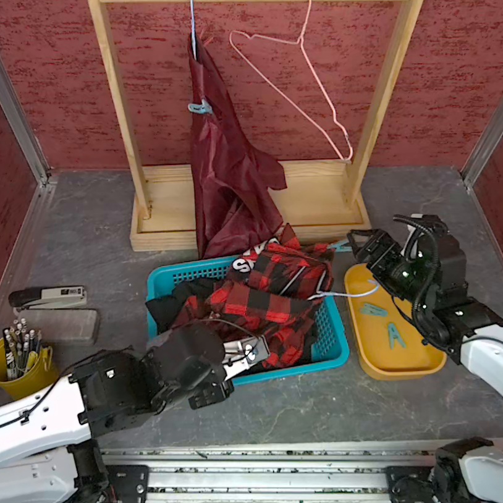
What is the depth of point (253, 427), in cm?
82.2
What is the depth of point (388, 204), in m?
1.17
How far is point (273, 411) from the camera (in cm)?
84.3
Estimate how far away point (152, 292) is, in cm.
88.6
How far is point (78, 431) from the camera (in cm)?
47.3
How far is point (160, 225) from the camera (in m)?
1.11
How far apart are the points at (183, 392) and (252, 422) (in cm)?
31.6
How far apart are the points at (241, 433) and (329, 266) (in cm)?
34.5
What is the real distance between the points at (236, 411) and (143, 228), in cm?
49.2
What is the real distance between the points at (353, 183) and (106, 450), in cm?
76.3
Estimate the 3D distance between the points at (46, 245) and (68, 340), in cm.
28.8
